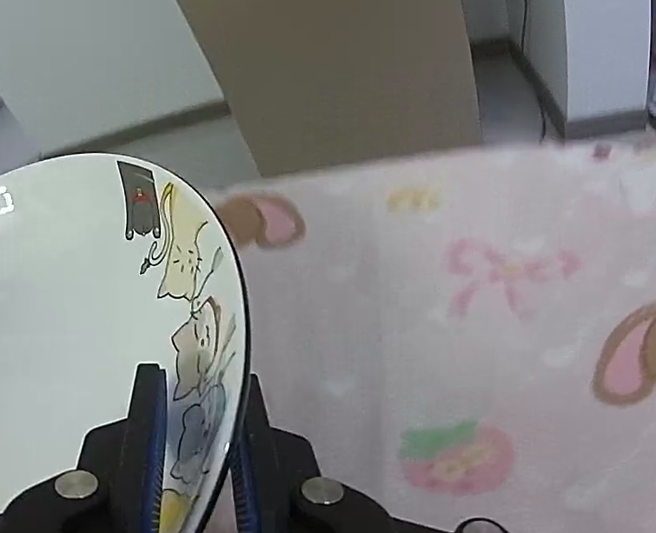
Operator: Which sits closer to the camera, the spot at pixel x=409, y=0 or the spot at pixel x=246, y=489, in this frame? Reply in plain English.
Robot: Should be the spot at pixel x=246, y=489.
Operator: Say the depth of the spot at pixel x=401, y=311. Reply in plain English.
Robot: The spot at pixel x=401, y=311 sits about 0.172 meters away.
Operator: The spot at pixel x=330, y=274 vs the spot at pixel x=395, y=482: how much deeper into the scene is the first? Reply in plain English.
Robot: It's 0.053 meters farther away.
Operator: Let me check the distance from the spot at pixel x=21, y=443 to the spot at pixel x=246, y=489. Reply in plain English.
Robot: Estimated: 0.103 meters.
